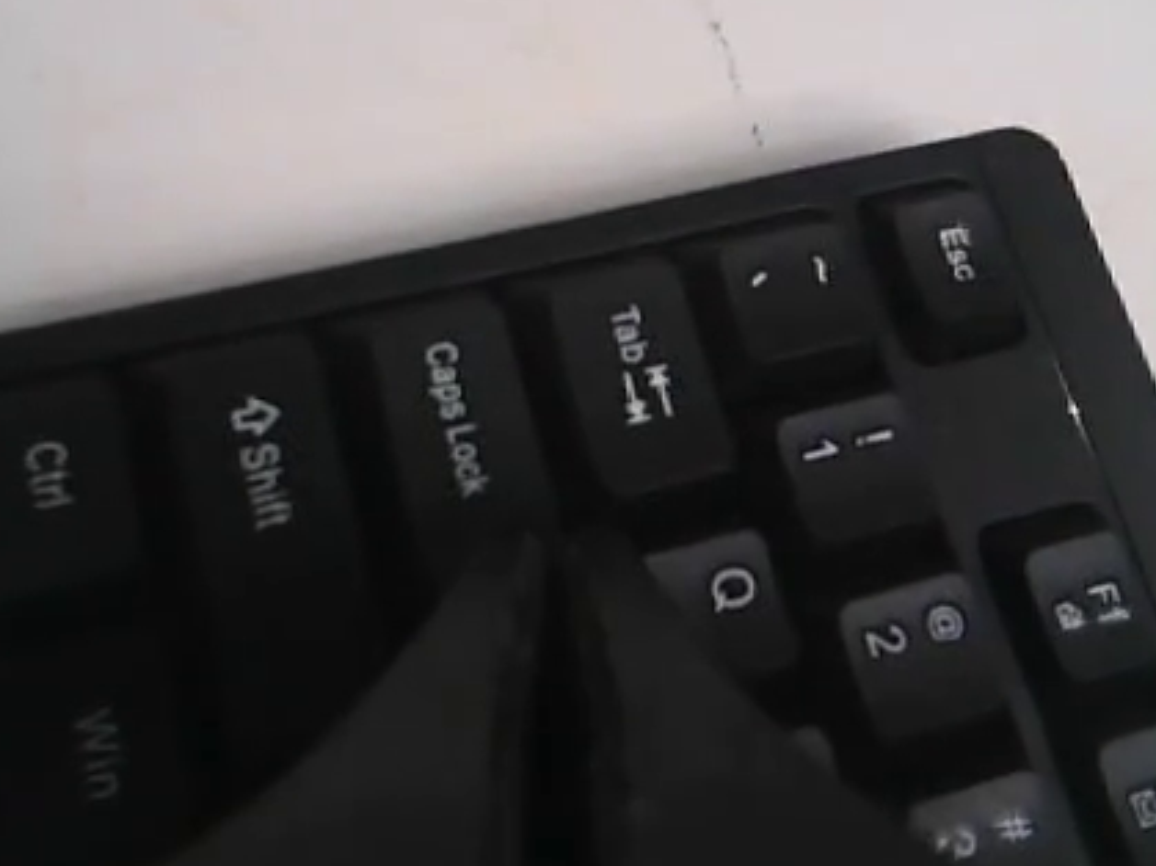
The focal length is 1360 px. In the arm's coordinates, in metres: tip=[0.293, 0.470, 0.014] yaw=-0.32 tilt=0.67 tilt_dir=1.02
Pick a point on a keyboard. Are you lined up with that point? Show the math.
Keyboard: pixel (92, 566)
Where the gripper would land if lowered straight down: (493, 704)
Gap right in the image ≈ -0.040 m
Gap up in the image ≈ 0.011 m
Image right, in the arm's axes = (cos(yaw), sin(yaw)) = (cos(-0.32), sin(-0.32)) = (0.949, -0.315)
Image up, in the arm's axes = (-sin(yaw), cos(yaw)) = (0.315, 0.949)
Move = gap right × image right + gap up × image up = -0.040 × (0.949, -0.315) + 0.011 × (0.315, 0.949) = (-0.034, 0.023) m
Goal = tip + move = (0.293, 0.470) + (-0.034, 0.023) = (0.259, 0.493) m
Distance to move = √((-0.034)² + 0.023²) = 0.041 m
Lined up (within 0.02 m)? 0.041 ≥ 0.02, so no
